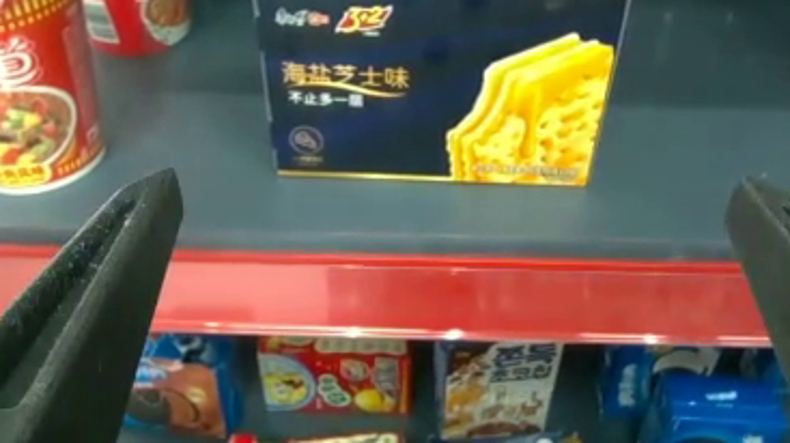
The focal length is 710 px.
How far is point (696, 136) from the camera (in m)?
0.39
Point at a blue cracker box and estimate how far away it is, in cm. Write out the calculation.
Pixel: (442, 67)
Opposite edges: (262, 60), (612, 76)
Span in pixels = √((612 − 262)² + (76 − 60)²) = 350 px
Real span ≈ 15.3 cm
Distance from the camera = focal length × real span ÷ span in pixels = 710 × 15.3 ÷ 350 = 31.0 cm
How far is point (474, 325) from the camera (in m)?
0.32
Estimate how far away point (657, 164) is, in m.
0.36
